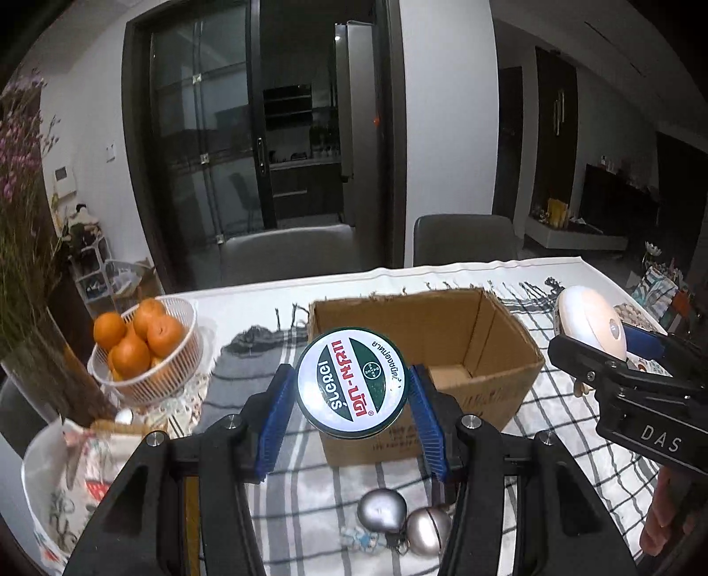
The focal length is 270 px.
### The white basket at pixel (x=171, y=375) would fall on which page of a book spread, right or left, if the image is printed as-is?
left

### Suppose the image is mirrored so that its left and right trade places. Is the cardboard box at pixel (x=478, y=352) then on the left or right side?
left

